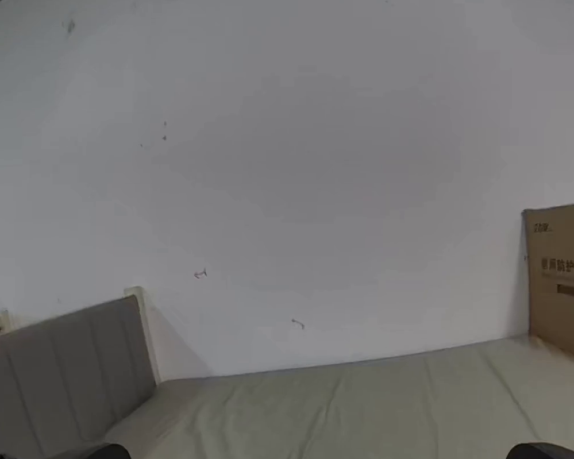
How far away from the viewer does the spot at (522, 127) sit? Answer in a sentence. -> The spot at (522, 127) is at a depth of 1.071 meters.
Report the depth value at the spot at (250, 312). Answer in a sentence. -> Looking through the camera, the spot at (250, 312) is about 1.144 meters away.
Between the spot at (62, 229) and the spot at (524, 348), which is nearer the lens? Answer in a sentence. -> Checking the spot at (524, 348) against the spot at (62, 229), the one with less depth is the spot at (524, 348).
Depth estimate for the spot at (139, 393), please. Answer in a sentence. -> The estimated depth of the spot at (139, 393) from the camera is 0.955 meters.
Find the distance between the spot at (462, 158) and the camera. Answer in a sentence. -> In this image, the depth of the spot at (462, 158) is roughly 1.100 meters.
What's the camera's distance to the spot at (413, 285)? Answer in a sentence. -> In this image, the depth of the spot at (413, 285) is roughly 1.096 meters.
